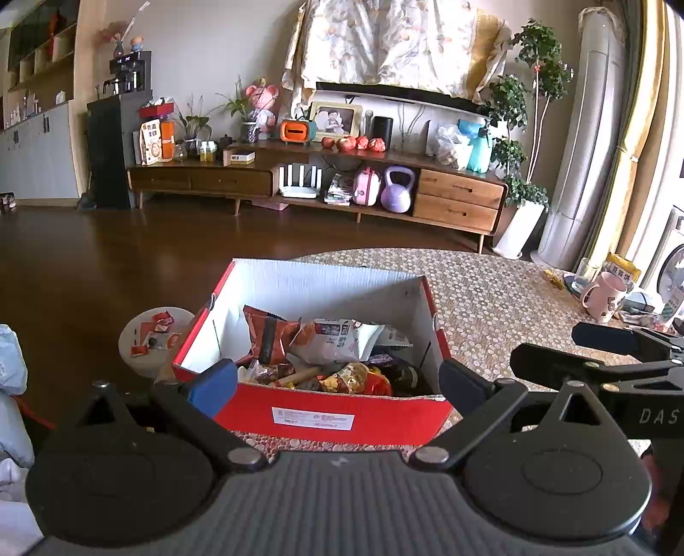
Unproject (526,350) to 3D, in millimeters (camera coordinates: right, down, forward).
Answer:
(93, 32, 138)

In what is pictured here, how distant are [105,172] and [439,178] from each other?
2.355 meters

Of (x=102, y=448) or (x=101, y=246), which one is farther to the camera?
(x=101, y=246)

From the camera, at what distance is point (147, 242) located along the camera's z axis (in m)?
1.667

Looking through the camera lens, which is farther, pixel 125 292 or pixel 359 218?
pixel 359 218

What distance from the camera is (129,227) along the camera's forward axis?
180.0cm

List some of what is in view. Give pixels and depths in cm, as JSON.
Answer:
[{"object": "pink mug", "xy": [604, 296], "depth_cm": 53.0}, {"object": "red cardboard box", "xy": [325, 416], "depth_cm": 28.9}, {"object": "small round white stool", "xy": [147, 364], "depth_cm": 73.6}]

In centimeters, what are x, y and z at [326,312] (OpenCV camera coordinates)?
(-1.7, 3.9, 47.6)

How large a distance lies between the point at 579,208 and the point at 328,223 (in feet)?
5.118

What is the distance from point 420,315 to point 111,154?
2.448m

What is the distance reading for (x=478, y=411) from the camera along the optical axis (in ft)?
0.250

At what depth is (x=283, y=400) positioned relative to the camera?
0.903ft

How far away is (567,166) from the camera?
1.441 meters

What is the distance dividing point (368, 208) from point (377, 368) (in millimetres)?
1556

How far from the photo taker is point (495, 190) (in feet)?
5.176

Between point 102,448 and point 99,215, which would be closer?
point 102,448

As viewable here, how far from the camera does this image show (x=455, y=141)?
5.089 feet

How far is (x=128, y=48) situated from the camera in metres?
1.523
